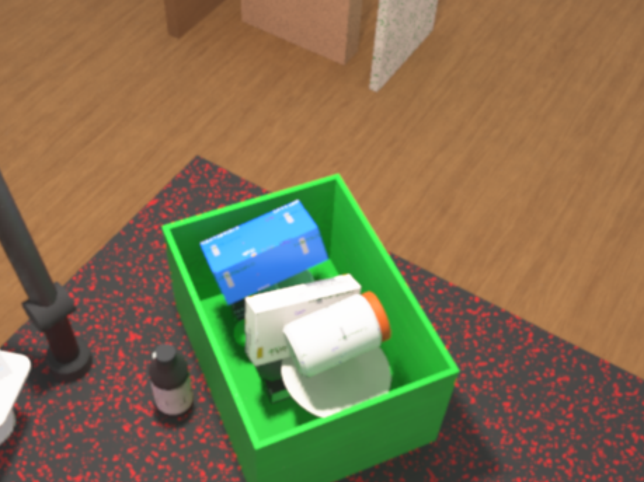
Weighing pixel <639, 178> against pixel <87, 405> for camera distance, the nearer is pixel <87, 405>.
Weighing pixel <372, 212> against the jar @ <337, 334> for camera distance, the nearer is the jar @ <337, 334>.
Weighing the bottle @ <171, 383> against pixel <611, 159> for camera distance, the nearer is the bottle @ <171, 383>.
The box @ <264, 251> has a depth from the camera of 124 cm.
